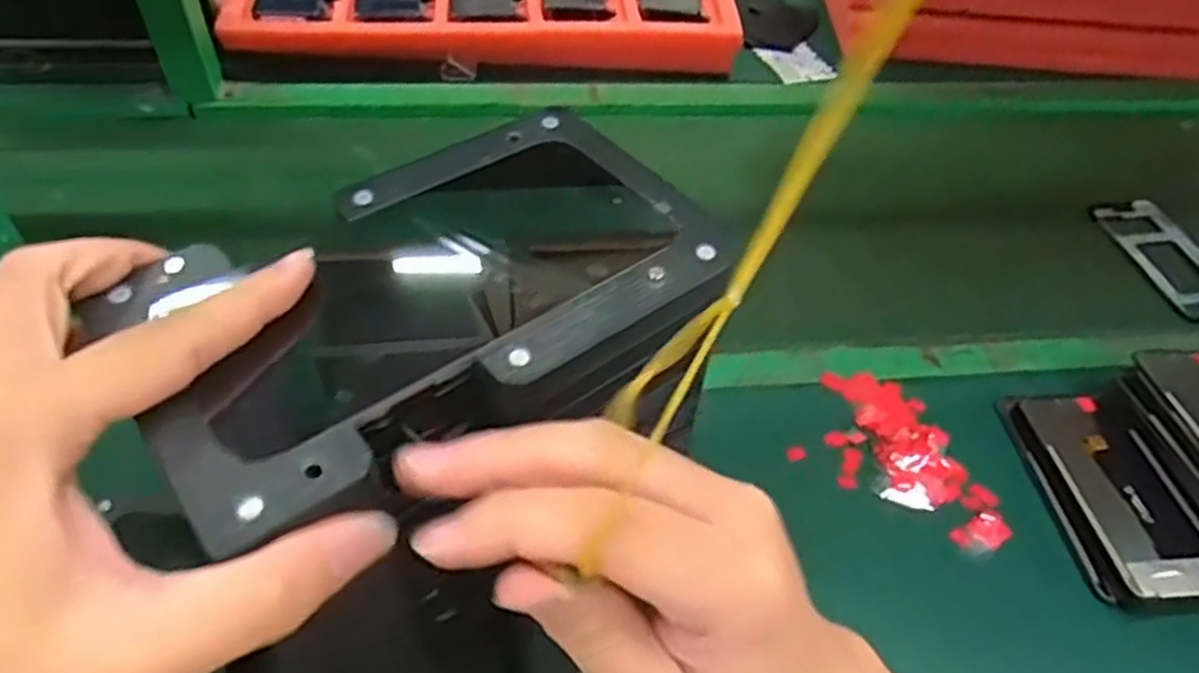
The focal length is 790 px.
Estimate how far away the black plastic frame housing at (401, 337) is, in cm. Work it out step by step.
Edges: (144, 440), (710, 226)
True span ~ 19.4 cm
Apparent span = sqrt((710 - 144)**2 + (440 - 226)**2) = 605 px
Depth = focal length * true span / apparent span = 790 * 19.4 / 605 = 25.3 cm
